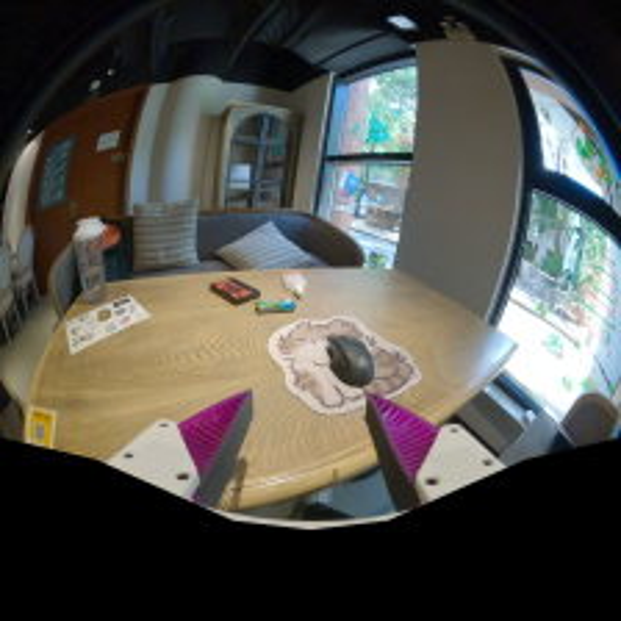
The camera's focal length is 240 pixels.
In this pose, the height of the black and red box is 0.7 inches.
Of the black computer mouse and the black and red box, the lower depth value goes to the black computer mouse.
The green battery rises 0.8 inches from the table.
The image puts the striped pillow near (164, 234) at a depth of 46.8 inches.
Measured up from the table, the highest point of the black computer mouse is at 1.6 inches.
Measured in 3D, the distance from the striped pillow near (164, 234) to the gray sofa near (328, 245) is 41.8 inches.
